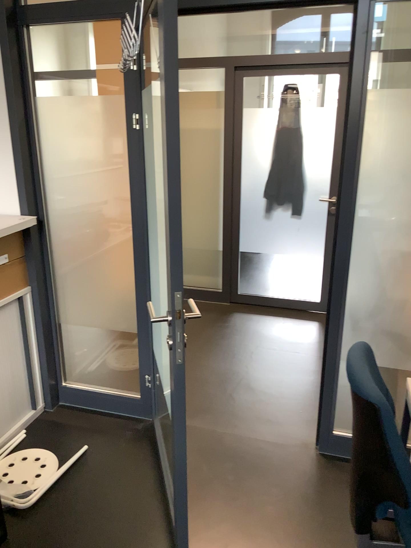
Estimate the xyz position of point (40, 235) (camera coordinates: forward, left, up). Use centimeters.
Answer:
(245, 88, 17)

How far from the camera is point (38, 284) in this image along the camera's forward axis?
249 centimetres

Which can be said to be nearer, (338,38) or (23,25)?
(23,25)

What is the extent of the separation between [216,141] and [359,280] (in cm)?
238

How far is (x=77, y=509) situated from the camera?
6.52 feet

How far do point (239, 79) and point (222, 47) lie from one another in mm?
288

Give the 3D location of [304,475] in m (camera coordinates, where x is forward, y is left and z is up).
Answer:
(2.18, -0.48, -0.99)

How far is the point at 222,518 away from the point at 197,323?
6.69ft

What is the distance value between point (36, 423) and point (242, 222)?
2363 millimetres

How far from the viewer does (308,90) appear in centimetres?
368

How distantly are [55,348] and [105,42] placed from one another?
2.65 meters

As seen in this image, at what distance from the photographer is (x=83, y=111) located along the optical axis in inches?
88.2

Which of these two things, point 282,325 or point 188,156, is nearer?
point 282,325

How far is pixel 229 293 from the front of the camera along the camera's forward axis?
430 cm

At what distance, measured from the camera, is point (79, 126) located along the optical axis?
228 centimetres

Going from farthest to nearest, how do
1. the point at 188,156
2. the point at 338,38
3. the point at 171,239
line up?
the point at 188,156 → the point at 338,38 → the point at 171,239

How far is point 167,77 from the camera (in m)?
1.28

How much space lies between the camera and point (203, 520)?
1.94 m

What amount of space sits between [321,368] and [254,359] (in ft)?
3.41

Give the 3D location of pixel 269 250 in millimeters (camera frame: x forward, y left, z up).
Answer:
(4094, -585, 158)

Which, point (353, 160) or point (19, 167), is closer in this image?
point (353, 160)

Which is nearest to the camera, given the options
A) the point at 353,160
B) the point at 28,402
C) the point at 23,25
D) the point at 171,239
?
the point at 171,239

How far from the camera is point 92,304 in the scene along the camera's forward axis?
255 cm
